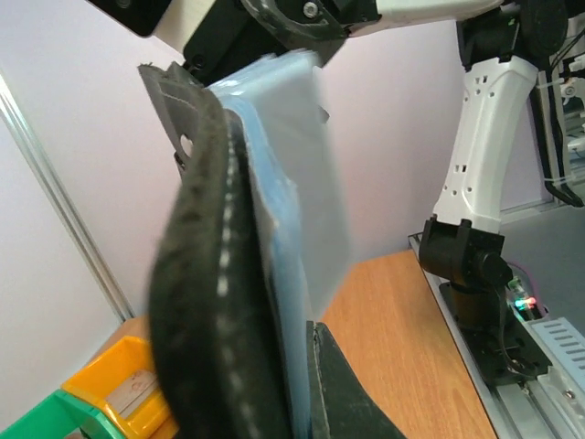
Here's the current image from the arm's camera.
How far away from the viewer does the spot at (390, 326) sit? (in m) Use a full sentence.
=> Relative to the camera, the spot at (390, 326) sits at a depth of 0.530 metres.
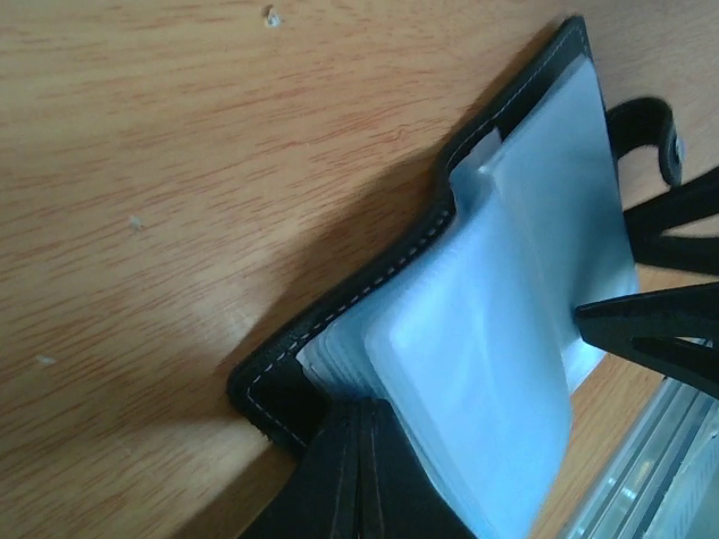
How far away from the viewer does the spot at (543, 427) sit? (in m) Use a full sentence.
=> Relative to the camera, the spot at (543, 427) sits at a depth of 0.134 metres.
